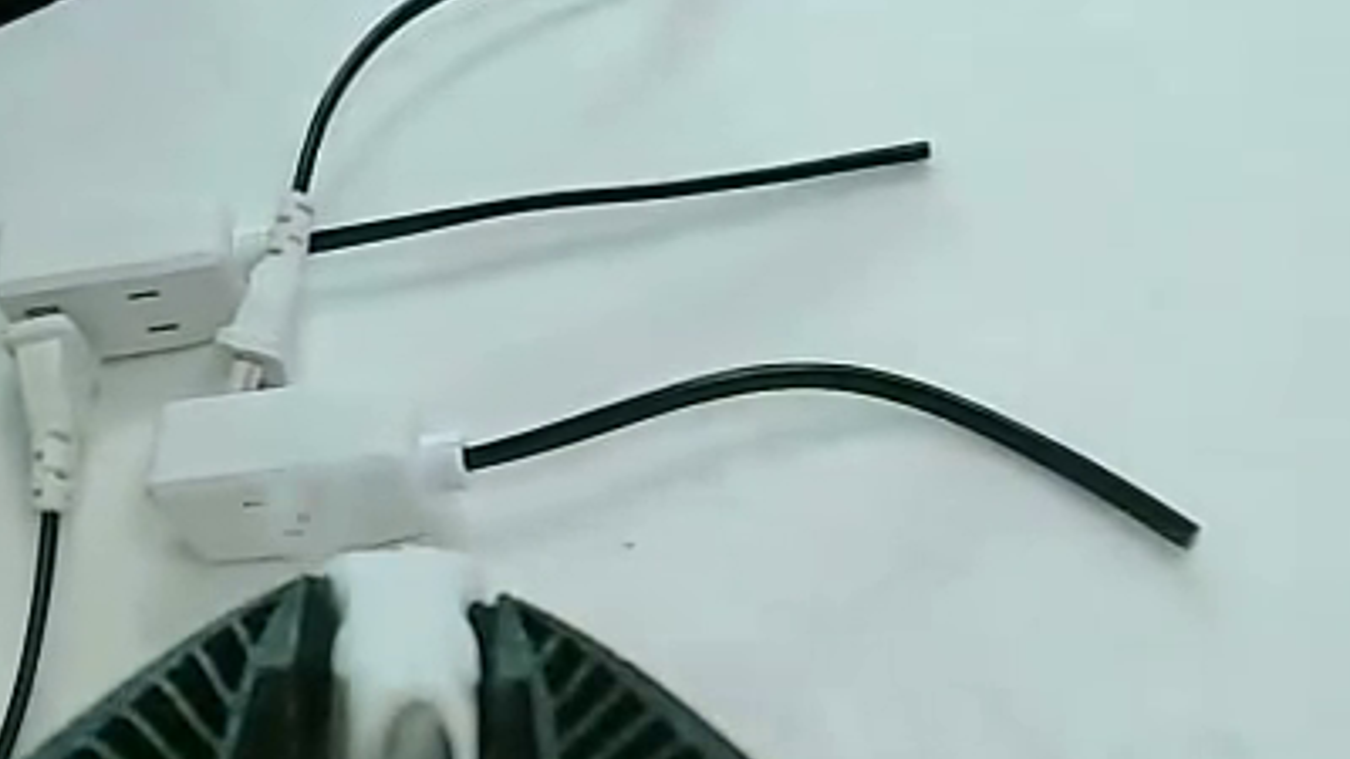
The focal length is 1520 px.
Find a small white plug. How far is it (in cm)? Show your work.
Location: (52, 359)
Opposite edges: (44, 315), (74, 487)
Size in pixels = √((74 − 44)² + (487 − 315)²) = 175 px
Physical size ≈ 3.6 cm
Distance from the camera = focal length × physical size ÷ size in pixels = 1520 × 3.6 ÷ 175 = 31.3 cm
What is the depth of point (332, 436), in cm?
26.2
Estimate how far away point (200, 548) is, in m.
0.28
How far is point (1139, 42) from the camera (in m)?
0.30
